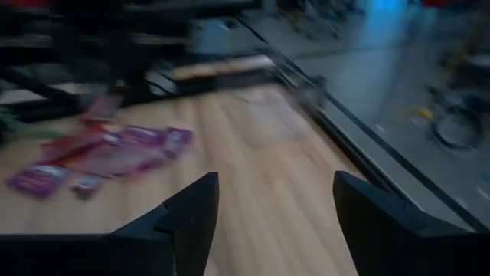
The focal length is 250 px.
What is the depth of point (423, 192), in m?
1.386
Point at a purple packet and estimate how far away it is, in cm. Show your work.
Pixel: (40, 179)
Edge pixels: (11, 178), (61, 183)
Size in the image = √((61 − 11)² + (183 − 178)²) = 50 px
Real size ≈ 8.1 cm
Distance = focal length × real size / size in the image = 250 × 8.1 / 50 = 40.5 cm
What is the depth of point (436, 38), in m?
3.359
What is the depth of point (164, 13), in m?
0.249
